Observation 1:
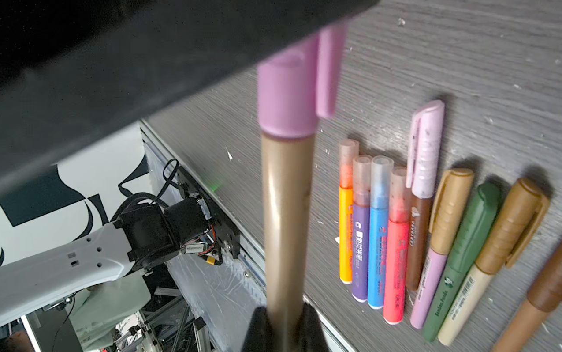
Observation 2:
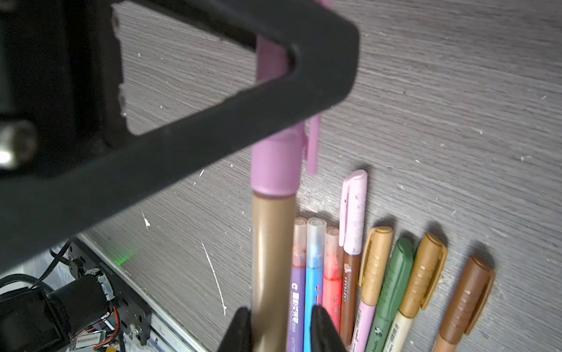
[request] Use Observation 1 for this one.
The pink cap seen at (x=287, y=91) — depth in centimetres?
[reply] 5.2
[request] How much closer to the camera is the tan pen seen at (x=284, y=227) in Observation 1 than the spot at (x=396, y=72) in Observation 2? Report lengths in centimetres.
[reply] 11.6
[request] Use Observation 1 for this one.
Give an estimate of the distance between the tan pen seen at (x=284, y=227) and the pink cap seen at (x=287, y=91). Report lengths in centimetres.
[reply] 3.0
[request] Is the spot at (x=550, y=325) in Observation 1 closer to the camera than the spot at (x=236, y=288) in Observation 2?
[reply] yes
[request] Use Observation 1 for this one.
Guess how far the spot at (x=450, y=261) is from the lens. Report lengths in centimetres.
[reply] 19.6
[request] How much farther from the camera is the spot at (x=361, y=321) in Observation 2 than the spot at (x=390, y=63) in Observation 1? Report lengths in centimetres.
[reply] 4.8
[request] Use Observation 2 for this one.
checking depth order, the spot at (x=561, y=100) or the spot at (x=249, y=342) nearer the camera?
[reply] spot at (x=249, y=342)
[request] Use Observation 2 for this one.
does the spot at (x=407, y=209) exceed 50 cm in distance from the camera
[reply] no
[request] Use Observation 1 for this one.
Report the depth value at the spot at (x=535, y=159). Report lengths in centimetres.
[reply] 14.9
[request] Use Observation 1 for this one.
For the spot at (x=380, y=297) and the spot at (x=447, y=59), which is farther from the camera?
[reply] spot at (x=380, y=297)
